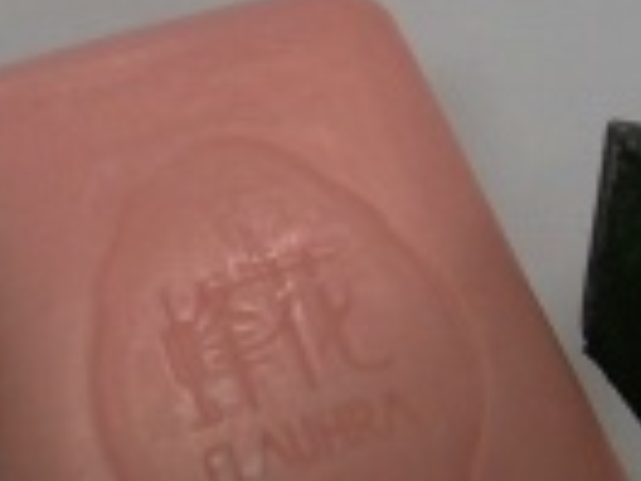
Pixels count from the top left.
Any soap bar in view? Yes
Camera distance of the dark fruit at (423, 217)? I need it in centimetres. Dark fruit not visible
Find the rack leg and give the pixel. Not in view
